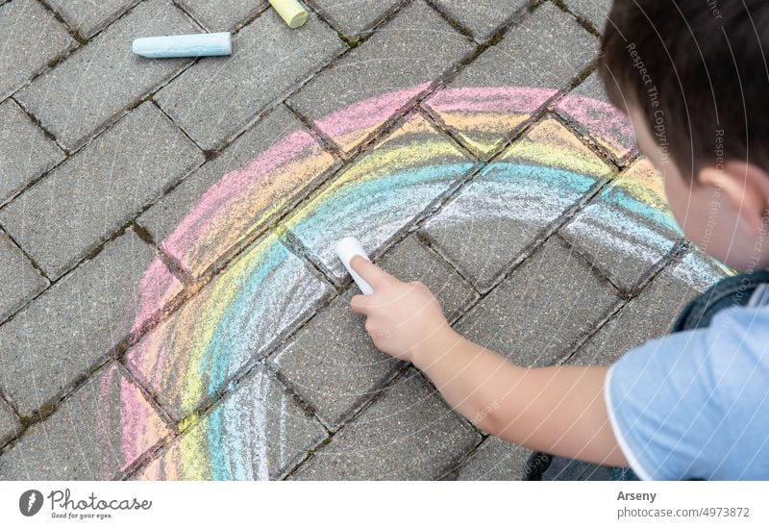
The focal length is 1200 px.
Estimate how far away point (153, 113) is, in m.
1.199
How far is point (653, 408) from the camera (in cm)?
83.9
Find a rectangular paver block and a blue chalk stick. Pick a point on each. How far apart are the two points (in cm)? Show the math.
Rectangular paver block: at (226, 326), depth ≈ 114.1 cm
Blue chalk stick: at (184, 45), depth ≈ 119.7 cm
Gap across the image ≈ 28.2 cm
Depth gap = 119.7 − 114.1 = 5.6 cm
Distance = √(gap across the image² + depth gap²) = √(28.2² + 5.6²) = 28.8 cm
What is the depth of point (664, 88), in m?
0.853
